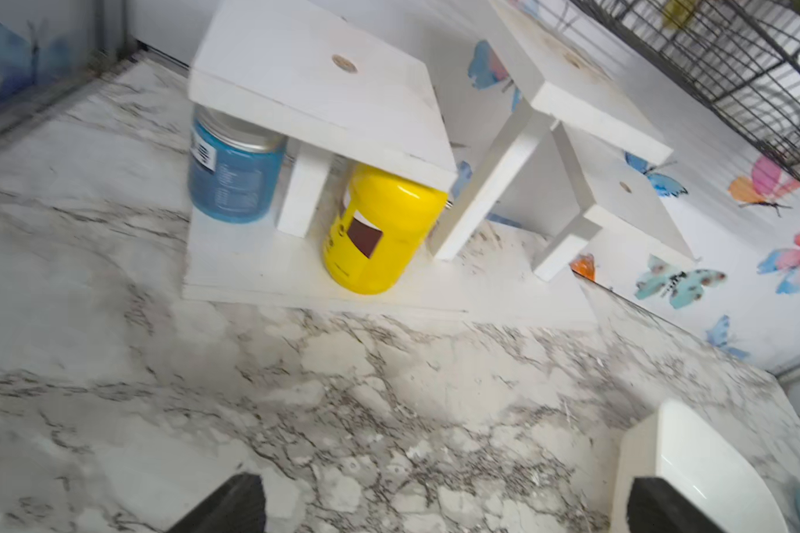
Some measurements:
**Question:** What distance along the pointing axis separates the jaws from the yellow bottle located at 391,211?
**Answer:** 20.1cm

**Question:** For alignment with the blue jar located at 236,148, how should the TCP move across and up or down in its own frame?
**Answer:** Left: 14.4cm, up: 3.8cm

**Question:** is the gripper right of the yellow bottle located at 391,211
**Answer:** Yes

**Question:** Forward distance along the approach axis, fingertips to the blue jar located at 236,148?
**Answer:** 21.5cm

